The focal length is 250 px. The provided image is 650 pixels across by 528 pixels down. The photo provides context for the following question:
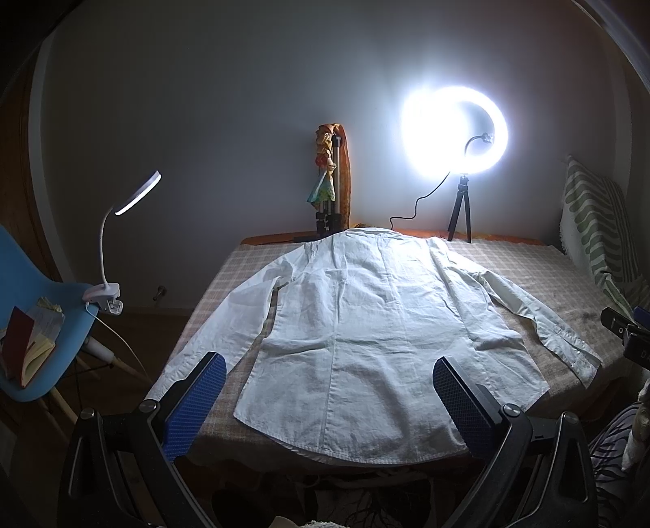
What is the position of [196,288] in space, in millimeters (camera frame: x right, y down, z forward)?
(-548, 41, 945)

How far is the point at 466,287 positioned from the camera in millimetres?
465

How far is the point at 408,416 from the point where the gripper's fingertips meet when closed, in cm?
21.6

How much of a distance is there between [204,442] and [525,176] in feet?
3.689

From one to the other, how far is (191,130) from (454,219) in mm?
878

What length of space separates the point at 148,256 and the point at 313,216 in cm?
73.7

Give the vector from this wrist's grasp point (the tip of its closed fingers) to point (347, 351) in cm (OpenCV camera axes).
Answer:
(3.2, 7.7, 23.6)

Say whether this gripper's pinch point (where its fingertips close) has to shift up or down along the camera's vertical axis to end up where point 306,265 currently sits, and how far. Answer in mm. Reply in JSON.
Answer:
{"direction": "up", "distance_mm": 65}

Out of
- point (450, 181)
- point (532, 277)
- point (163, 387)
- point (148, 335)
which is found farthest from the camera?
point (148, 335)

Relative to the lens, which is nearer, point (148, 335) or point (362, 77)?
point (362, 77)

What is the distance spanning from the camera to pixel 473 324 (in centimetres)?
37.7

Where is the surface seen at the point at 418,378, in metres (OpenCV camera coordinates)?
(0.127, 0.138, 0.307)

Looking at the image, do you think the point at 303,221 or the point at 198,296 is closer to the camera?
the point at 303,221

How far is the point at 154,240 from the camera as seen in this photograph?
0.823 meters

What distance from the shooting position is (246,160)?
0.668 meters

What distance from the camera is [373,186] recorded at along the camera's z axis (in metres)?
0.709

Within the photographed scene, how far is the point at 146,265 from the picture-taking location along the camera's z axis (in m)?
0.888

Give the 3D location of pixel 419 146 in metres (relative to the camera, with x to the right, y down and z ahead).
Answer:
(0.277, -0.394, 0.625)

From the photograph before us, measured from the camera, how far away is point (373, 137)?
624 millimetres

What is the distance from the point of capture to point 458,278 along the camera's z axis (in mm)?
484

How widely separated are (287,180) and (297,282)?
36.5 centimetres

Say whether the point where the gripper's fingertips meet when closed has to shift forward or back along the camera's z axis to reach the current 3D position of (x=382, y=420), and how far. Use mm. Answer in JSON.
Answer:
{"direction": "forward", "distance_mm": 136}

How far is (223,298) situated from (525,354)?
60.8 centimetres

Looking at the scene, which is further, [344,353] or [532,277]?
[532,277]

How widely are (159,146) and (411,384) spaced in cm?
96.7

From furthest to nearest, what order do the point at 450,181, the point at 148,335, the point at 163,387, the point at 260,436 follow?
the point at 148,335 → the point at 450,181 → the point at 163,387 → the point at 260,436

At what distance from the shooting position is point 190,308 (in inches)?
39.65
